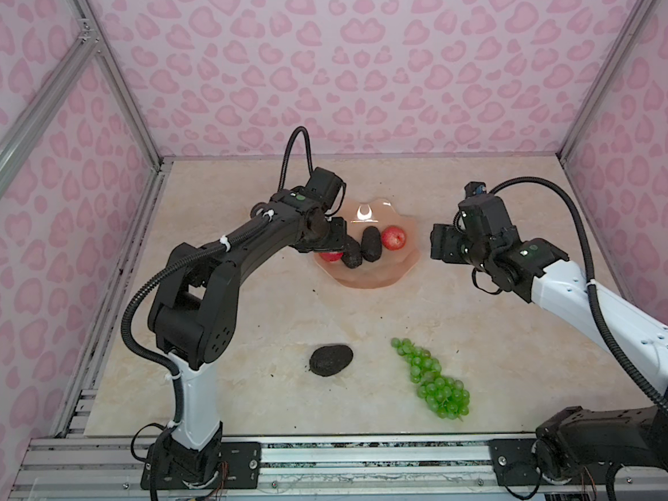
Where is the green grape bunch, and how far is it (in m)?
(448, 396), 0.786 m
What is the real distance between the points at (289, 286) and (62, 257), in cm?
47.3
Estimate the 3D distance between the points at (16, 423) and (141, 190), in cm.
62.4
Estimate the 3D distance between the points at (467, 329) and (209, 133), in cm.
83.9
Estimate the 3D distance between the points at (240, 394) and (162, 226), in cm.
47.7
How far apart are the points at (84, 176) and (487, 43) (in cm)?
97.0
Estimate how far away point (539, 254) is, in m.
0.591
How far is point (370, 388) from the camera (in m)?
0.836
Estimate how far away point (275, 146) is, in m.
1.243
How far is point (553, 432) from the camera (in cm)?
64.8
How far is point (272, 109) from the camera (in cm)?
114.8
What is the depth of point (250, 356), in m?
0.877
